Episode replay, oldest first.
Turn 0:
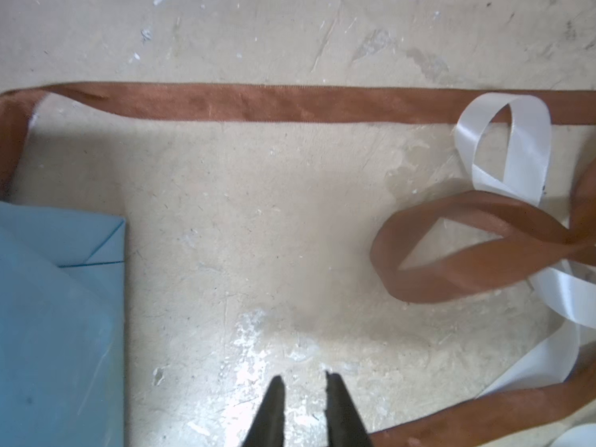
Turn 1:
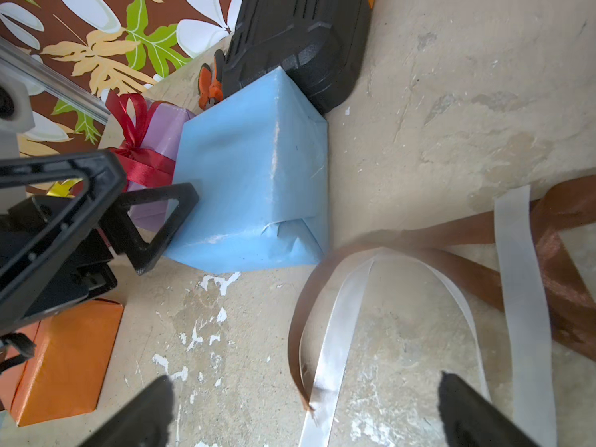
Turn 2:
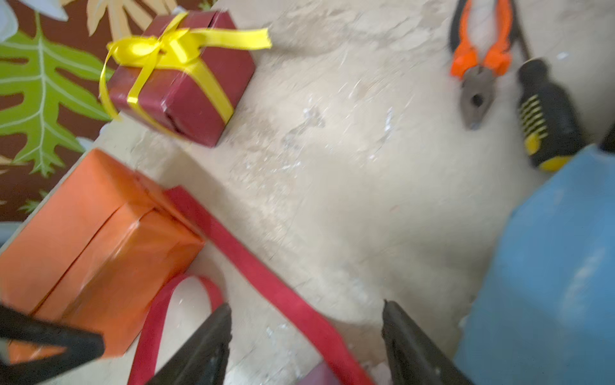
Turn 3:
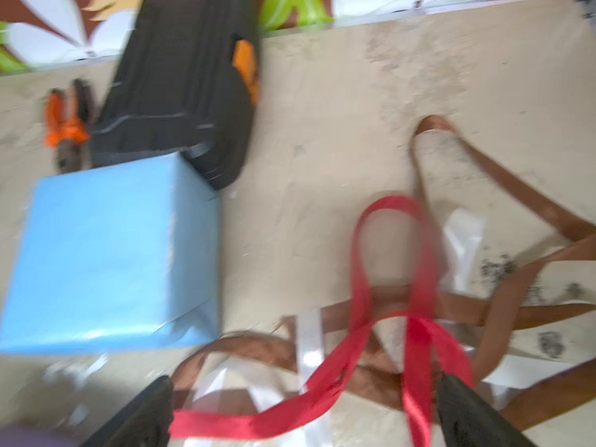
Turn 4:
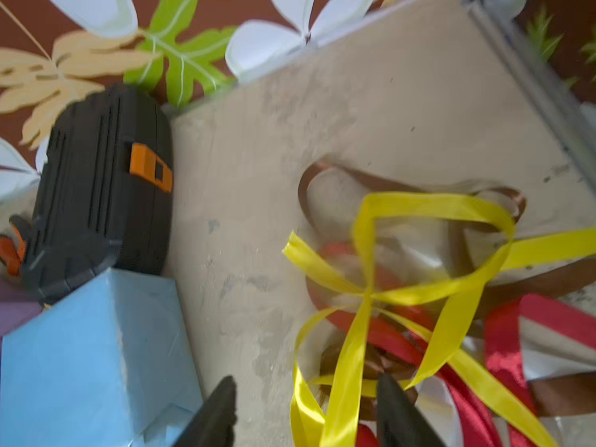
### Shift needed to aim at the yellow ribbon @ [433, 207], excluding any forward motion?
11 centimetres right and 0 centimetres up.

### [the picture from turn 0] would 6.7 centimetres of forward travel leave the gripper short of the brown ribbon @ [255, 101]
Yes.

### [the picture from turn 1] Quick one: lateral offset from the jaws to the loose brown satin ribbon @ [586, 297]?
14 centimetres right.

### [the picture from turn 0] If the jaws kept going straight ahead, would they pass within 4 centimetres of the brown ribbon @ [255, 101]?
No.

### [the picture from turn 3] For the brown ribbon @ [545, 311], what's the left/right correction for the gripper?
19 centimetres right.

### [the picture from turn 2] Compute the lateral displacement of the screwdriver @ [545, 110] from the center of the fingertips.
17 centimetres right.

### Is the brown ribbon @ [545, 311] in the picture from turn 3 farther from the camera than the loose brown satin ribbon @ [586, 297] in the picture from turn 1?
Yes.

